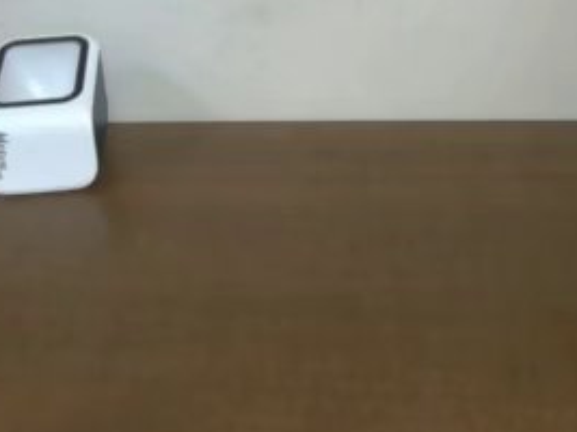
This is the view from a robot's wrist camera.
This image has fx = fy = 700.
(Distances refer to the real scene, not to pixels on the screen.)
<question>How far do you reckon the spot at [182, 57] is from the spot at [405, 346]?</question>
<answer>353 mm</answer>
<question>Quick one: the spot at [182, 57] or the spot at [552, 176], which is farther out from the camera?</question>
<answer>the spot at [182, 57]</answer>
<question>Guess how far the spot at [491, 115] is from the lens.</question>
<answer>612 mm</answer>
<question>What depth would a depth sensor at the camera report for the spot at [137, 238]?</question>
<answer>473 mm</answer>
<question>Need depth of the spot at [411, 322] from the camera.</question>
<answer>385 mm</answer>
